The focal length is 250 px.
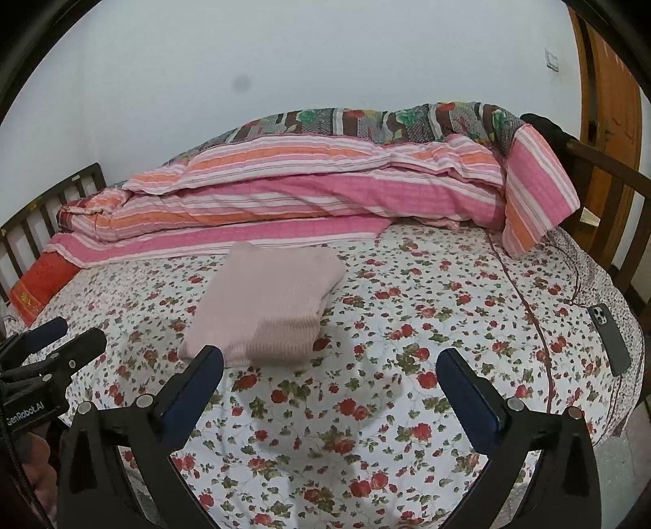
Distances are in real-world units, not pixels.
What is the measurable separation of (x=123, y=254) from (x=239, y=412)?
0.667 m

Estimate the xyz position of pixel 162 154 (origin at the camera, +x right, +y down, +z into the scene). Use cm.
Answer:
(-68.5, -50.1, 76.8)

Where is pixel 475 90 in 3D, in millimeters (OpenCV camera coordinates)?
(449, -579, 520)

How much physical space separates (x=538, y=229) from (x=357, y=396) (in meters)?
0.463

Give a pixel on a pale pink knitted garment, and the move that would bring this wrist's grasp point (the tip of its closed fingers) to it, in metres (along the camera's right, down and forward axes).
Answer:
(269,301), offset (-0.087, -0.002, 0.215)

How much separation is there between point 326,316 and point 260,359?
4.41 inches

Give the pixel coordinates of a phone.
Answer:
(614, 338)

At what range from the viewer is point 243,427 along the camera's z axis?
231mm

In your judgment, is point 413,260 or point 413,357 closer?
point 413,357

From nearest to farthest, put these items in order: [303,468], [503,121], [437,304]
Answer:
[303,468] < [437,304] < [503,121]

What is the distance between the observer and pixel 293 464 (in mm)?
205

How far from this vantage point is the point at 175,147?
747 millimetres

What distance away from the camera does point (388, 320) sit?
0.334 meters

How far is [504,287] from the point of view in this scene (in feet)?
1.216

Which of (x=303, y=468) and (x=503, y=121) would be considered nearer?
(x=303, y=468)

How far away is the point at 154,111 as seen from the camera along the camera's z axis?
66.2 cm

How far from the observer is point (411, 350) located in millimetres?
289

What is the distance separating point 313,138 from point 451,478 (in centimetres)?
69.8

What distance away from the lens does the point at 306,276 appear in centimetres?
38.5
